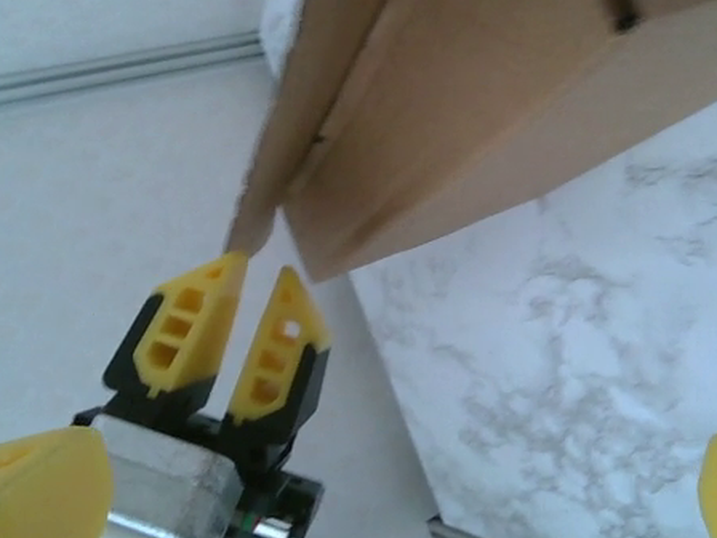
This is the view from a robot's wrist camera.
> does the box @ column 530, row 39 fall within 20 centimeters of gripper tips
Yes.
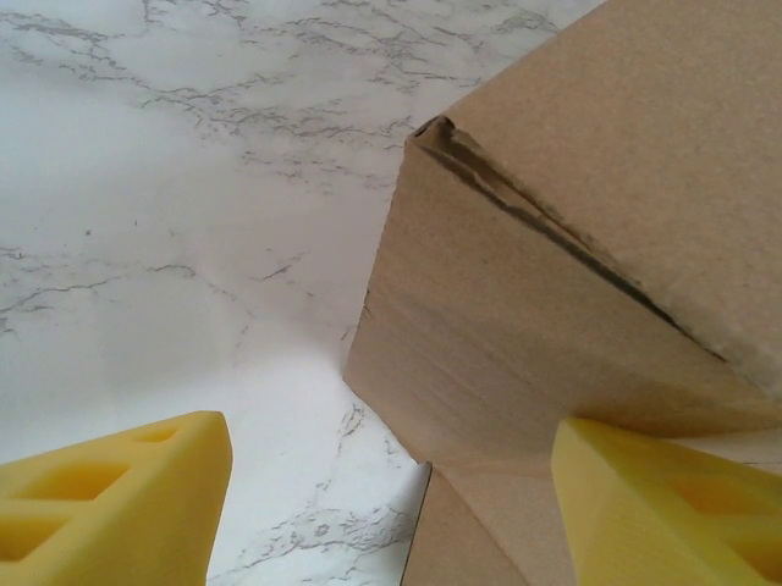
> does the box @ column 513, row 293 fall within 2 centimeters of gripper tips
No.
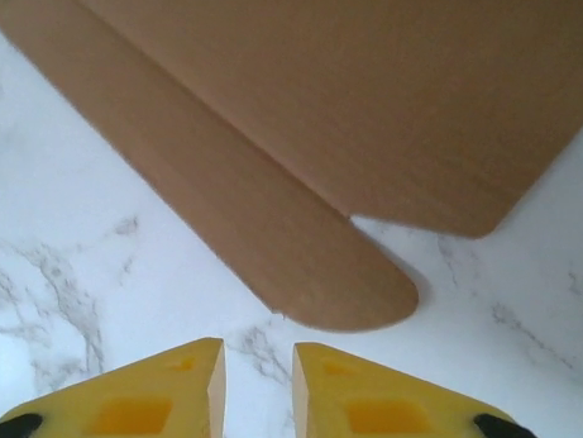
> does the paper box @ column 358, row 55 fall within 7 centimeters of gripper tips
No.
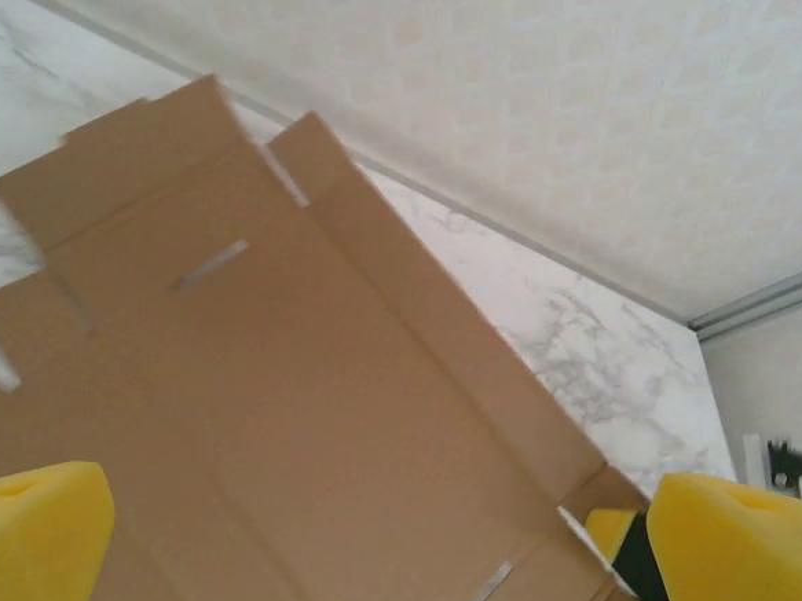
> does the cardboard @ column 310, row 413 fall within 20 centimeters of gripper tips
No.
